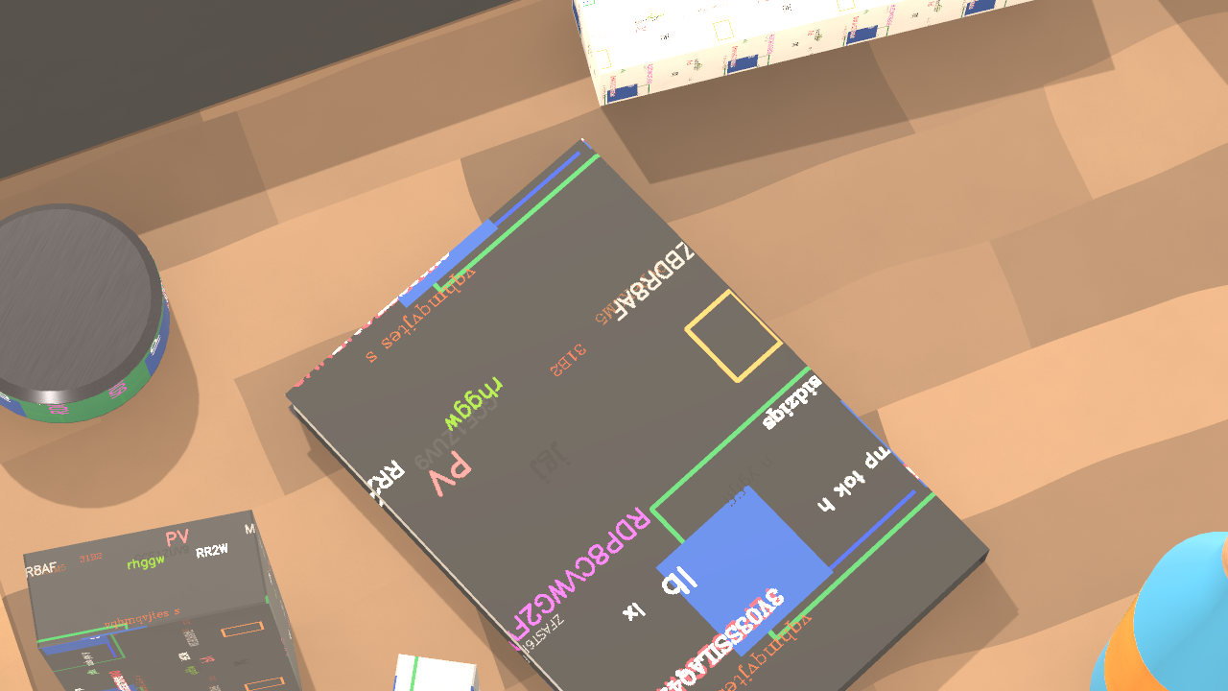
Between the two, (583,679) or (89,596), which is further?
(583,679)

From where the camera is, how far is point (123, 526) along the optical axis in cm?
140.1

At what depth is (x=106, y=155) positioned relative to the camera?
1450mm

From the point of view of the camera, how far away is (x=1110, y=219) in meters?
1.445

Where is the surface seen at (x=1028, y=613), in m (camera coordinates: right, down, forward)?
(0.166, 0.107, 1.393)

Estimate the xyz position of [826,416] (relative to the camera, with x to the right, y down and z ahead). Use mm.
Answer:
(85, 29, 1398)

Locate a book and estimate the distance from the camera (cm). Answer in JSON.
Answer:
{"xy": [630, 458], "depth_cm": 139.2}

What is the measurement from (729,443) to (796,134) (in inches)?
5.68

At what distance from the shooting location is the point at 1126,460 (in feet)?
4.635

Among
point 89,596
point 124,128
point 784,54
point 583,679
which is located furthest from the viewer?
point 124,128

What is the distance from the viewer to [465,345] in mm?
1406

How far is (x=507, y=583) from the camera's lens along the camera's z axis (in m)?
1.375

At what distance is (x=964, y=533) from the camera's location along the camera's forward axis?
1.383 m

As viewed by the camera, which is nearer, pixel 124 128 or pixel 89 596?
pixel 89 596

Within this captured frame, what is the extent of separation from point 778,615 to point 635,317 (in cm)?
13.6

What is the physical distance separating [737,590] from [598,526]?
0.199 ft

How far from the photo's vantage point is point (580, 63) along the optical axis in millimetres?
1464

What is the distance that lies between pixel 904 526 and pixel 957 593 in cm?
3.7
